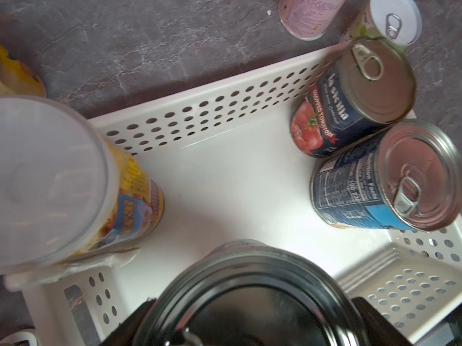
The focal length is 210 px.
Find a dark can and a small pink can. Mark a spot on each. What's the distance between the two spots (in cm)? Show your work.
Dark can: at (361, 95), depth ≈ 17.4 cm
Small pink can: at (306, 16), depth ≈ 26.6 cm
Difference in the image plane ≈ 13.2 cm
Depth difference = 26.6 - 17.4 = 9.2 cm
Straight-line distance = √(difference in the image plane² + depth difference²) = √(13.2² + 9.2²) = 16.1 cm
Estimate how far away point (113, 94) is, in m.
0.232
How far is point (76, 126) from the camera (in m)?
0.090
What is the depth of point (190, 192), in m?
0.235
